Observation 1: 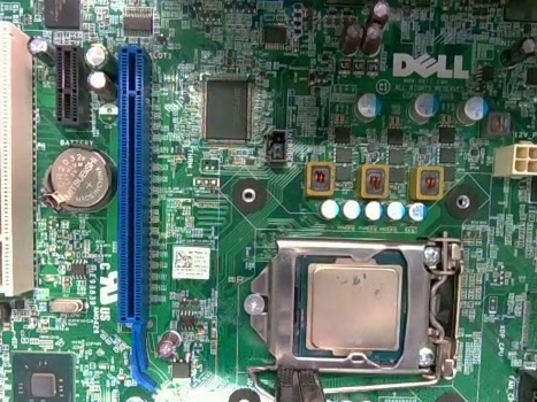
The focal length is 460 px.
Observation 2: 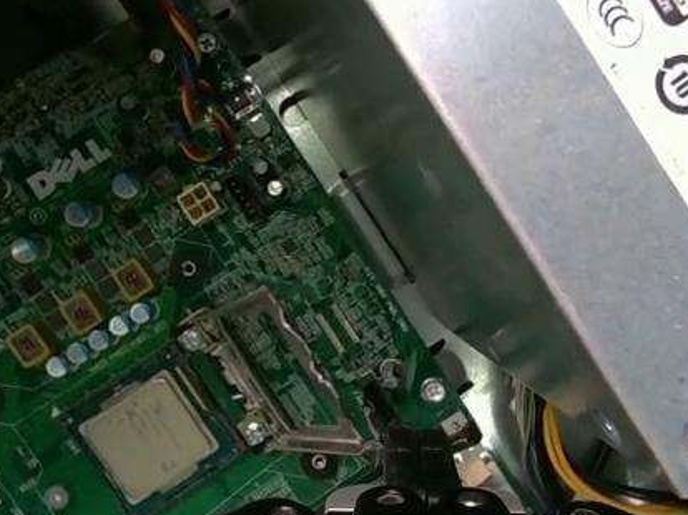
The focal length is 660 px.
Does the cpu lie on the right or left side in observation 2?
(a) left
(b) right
a
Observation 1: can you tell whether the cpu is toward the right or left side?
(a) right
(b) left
a
